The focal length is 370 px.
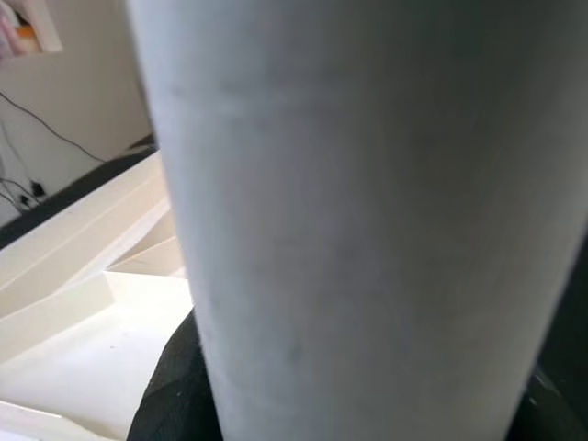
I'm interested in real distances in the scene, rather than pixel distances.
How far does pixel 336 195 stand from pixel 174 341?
45 mm

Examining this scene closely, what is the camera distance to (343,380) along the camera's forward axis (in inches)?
2.31

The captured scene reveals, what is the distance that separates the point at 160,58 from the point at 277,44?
18 mm

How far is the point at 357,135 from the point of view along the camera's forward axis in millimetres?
45

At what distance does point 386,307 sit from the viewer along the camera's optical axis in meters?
0.053

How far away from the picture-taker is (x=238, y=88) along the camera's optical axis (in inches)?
1.78

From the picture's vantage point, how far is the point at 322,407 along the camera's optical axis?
0.201 ft

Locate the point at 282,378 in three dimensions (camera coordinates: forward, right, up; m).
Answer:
(0.061, -0.002, -0.026)

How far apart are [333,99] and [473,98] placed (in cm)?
1.6

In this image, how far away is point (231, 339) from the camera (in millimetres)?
62

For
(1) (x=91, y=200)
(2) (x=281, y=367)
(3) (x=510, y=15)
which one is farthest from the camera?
(1) (x=91, y=200)

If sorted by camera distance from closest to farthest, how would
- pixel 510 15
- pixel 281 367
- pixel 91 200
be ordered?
pixel 510 15, pixel 281 367, pixel 91 200

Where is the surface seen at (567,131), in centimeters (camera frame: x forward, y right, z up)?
(4.9, 3.5, 1.1)

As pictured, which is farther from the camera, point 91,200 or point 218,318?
point 91,200

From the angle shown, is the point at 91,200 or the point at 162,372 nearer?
the point at 162,372

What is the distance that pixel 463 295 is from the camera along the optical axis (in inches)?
2.09

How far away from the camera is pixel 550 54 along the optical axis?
0.140ft

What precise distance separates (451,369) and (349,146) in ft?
0.129

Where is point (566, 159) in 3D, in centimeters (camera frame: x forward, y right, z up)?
(5.1, 3.7, 0.8)

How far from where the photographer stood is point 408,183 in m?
0.046

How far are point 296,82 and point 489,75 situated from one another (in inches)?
0.86

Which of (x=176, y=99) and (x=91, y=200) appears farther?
(x=91, y=200)

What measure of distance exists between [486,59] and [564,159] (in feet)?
0.068
